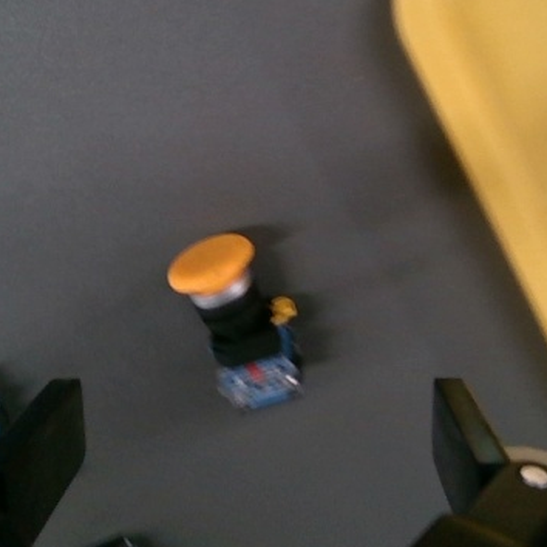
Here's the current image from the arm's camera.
Question: From this photo, how wide is the yellow button at <214, 263>, in inches?
Answer: 1.5

